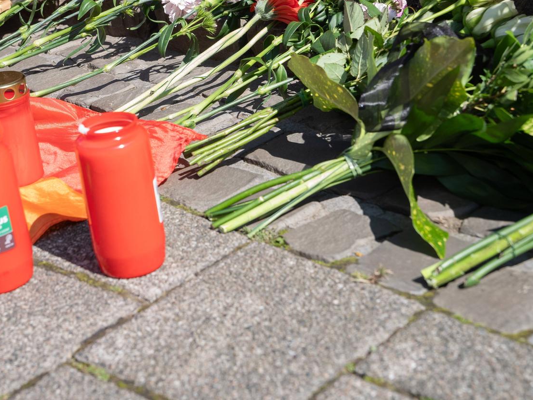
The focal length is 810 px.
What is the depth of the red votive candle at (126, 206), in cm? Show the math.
Opposite edges: (106, 112), (135, 277)
True size: about 38.6 cm
Size in pixels = sqrt((135 - 106)^2 + (277 - 112)^2) = 168 px
Distance from the camera = focal length * true size / size in pixels = 810 * 38.6 / 168 = 186.1 cm
